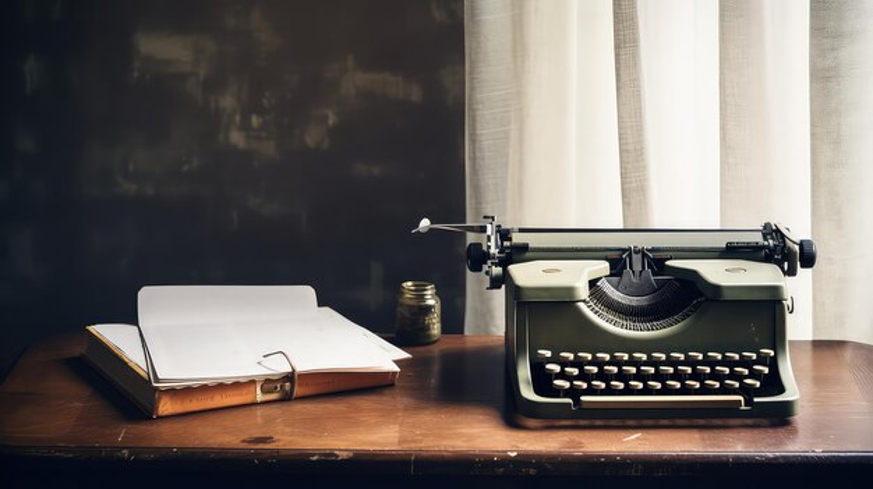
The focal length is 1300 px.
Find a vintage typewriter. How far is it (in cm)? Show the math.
Position in the image: (643, 319)
Endpoints: (414, 230), (785, 333)
Span in the image = √((785 - 414)² + (333 - 230)²) = 385 px
Physical span ≈ 38.6 cm
Depth = focal length × physical span / span in the image = 1300 × 38.6 / 385 = 130.3 cm
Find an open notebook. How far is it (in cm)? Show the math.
Position in the image: (236, 350)
Endpoints: (85, 353), (400, 350)
Span in the image = √((400 - 85)² + (353 - 350)²) = 315 px
Physical span ≈ 33.4 cm
Depth = focal length × physical span / span in the image = 1300 × 33.4 / 315 = 137.8 cm
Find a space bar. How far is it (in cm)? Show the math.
Position in the image: (660, 401)
Endpoints: (579, 403), (744, 401)
Span in the image = √((744 - 579)² + (403 - 401)²) = 165 px
Physical span ≈ 15.8 cm
Depth = focal length × physical span / span in the image = 1300 × 15.8 / 165 = 124.5 cm
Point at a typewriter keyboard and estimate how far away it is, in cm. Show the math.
Position in the image: (657, 379)
Endpoints: (532, 376), (780, 382)
Span in the image = √((780 - 532)² + (382 - 376)²) = 248 px
Physical span ≈ 24.6 cm
Depth = focal length × physical span / span in the image = 1300 × 24.6 / 248 = 129.0 cm
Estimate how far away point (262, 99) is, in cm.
170.9
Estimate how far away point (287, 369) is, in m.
1.31
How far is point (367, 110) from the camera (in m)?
1.72
